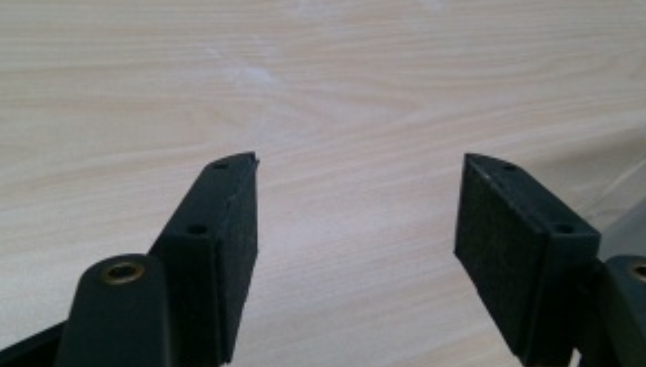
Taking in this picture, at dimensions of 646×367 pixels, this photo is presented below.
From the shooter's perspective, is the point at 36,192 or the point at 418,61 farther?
the point at 418,61

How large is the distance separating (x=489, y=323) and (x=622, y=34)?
0.33 metres

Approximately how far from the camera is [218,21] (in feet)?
0.96

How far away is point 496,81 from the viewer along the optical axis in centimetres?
32.0

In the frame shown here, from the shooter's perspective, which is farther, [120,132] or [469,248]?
[120,132]

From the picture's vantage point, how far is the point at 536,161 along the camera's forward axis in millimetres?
281

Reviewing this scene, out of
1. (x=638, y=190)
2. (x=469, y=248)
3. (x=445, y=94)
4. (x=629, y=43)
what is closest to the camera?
(x=469, y=248)

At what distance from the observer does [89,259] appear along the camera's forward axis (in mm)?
186

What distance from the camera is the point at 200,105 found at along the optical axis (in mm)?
247

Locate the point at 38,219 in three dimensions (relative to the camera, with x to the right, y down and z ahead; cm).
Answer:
(-11.3, 1.4, 19.1)

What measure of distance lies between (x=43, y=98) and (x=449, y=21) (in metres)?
0.27

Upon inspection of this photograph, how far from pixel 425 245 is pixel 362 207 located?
34 millimetres

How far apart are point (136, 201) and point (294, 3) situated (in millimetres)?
181

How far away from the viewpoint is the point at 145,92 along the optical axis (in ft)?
0.80

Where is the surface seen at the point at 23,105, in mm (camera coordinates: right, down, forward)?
(-137, -36, 222)

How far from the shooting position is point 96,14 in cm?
27.0

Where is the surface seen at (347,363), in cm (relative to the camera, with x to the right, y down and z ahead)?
(0.9, 6.9, 18.3)

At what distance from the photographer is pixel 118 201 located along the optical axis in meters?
0.20

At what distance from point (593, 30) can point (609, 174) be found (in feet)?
0.57

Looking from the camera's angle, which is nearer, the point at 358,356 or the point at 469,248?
the point at 469,248

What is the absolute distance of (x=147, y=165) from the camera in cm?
21.7

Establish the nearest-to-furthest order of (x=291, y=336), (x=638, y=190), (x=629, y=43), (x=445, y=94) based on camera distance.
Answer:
(x=291, y=336) < (x=638, y=190) < (x=445, y=94) < (x=629, y=43)

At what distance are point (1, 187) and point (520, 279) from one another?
199 millimetres
